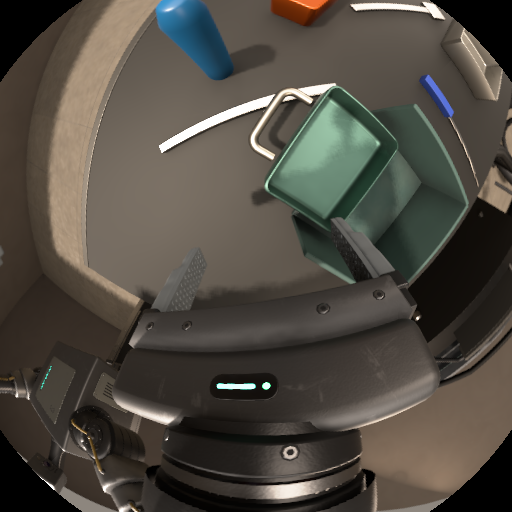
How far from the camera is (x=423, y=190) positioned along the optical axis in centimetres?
19.2

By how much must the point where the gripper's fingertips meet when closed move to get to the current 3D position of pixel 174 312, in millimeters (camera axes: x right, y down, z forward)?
(-43, 35, -79)

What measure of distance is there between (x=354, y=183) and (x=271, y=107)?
135mm

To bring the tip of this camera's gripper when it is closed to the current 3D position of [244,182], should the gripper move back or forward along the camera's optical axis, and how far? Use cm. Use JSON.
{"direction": "forward", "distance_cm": 8.2}

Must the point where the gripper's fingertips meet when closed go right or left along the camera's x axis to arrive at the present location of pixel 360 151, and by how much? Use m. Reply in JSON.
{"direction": "right", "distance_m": 0.121}

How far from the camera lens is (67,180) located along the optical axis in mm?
905

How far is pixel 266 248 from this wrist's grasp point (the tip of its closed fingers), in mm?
138

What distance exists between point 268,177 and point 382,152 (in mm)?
146

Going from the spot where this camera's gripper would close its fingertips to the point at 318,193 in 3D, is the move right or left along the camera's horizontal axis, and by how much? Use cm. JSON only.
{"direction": "right", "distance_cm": 7.0}

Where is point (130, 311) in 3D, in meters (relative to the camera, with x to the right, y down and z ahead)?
(-1.443, 0.638, 1.741)

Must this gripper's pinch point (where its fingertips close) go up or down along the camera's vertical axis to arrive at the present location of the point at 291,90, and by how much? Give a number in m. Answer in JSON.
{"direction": "up", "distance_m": 0.144}

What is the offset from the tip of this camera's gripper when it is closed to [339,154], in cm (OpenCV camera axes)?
(9.2, -11.0, 3.2)

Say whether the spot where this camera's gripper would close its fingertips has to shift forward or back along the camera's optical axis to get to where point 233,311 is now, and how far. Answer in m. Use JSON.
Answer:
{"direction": "back", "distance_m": 0.086}

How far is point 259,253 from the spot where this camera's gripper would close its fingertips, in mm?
143

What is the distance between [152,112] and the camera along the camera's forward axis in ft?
0.573

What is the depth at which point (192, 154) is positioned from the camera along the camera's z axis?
213 mm

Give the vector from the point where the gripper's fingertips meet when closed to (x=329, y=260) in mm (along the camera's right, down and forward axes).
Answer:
(69, 15, 31)

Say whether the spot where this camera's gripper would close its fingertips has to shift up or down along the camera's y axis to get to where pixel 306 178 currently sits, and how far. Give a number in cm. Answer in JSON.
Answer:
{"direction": "up", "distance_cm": 8.2}

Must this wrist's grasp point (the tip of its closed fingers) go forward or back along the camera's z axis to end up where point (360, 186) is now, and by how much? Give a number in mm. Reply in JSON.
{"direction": "forward", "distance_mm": 33}

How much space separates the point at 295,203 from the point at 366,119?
13.4cm
